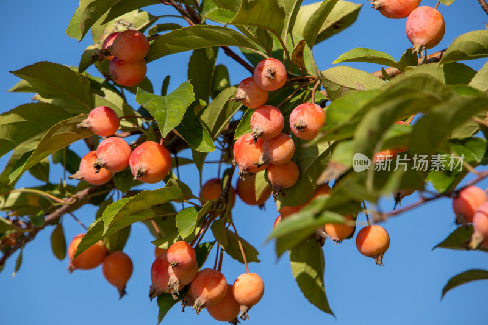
measured depth of the cluster of crabapples located at (204, 284) (millimeters): 517
measured depth of the red crabapple located at (247, 292) (millimeters): 522
measured depth of pixel (249, 166) (millimeters): 492
measured depth of the green leaf located at (196, 41) (millimeters): 520
measured depth of pixel (196, 136) (millimeters): 531
measured depth of pixel (258, 89) (millimeters): 489
camera range to pixel (315, 277) (millimeters): 585
spatial distance the green leaf located at (196, 41) to the cluster of crabapples located at (204, 284) (millimeters): 183
